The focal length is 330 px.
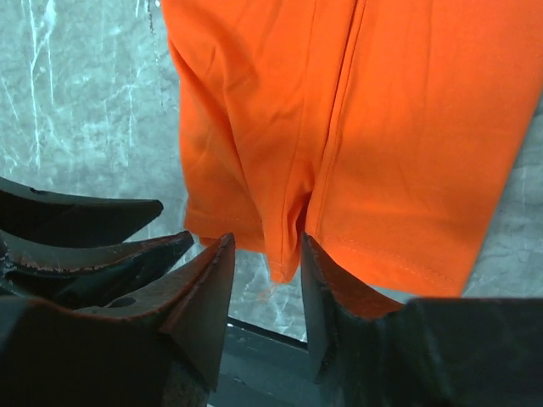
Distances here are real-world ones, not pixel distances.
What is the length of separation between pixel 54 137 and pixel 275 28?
26.7cm

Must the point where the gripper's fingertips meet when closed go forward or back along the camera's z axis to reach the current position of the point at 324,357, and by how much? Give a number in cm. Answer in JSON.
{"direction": "back", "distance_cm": 7.5}

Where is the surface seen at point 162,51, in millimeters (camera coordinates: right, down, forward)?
(-85, -110, 242)

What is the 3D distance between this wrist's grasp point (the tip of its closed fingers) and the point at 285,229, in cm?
6.1

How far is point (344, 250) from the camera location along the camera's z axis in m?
0.221

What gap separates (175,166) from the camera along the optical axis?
273mm

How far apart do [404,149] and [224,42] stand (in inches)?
5.00

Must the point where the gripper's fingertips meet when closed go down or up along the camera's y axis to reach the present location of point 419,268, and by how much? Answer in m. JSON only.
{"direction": "down", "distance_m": 0.022}

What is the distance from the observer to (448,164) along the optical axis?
0.178 metres

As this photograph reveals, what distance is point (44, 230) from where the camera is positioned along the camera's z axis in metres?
0.193

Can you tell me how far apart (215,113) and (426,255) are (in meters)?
0.159

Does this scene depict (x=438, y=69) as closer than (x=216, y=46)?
Yes

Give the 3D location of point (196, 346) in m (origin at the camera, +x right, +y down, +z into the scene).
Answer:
(-0.021, 0.037, 0.084)

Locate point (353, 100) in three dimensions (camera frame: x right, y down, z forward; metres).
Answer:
(0.043, -0.058, 0.189)

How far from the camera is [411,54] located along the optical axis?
172 mm

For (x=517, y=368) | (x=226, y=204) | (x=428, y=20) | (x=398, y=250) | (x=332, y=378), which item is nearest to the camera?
(x=517, y=368)

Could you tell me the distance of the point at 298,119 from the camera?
8.16 inches

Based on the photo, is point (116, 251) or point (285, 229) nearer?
point (116, 251)

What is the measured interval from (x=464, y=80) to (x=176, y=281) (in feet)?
0.535

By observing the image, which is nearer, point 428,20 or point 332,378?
point 332,378

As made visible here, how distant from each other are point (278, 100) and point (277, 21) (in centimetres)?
4.5

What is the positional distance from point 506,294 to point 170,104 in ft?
0.847

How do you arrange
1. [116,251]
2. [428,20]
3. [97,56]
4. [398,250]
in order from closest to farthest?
1. [428,20]
2. [116,251]
3. [398,250]
4. [97,56]

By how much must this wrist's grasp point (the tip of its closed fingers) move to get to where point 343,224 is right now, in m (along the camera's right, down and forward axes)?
(0.047, -0.004, 0.065)

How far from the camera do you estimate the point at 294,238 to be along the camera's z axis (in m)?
0.214

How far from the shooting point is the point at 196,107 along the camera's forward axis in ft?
0.740

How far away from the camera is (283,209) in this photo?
0.210 meters
